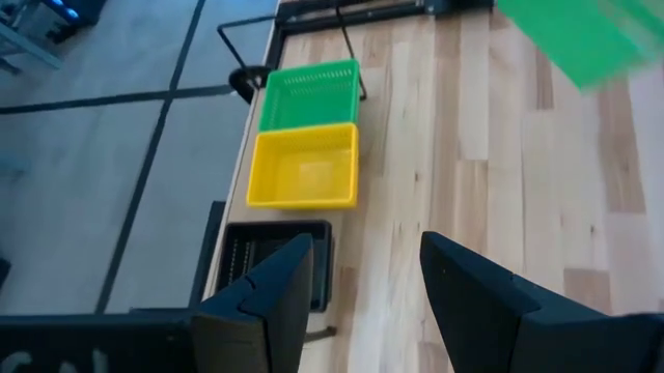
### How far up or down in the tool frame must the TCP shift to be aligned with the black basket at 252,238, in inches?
down by 7.3 inches

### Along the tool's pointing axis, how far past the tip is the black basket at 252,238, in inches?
13.7 inches

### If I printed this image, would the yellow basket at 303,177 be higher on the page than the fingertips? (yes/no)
yes

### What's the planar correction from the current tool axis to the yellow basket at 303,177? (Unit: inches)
left by 2.5 inches; down by 4.3 inches

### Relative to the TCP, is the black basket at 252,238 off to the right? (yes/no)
no

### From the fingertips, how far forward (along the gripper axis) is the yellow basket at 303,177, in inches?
16.3 inches

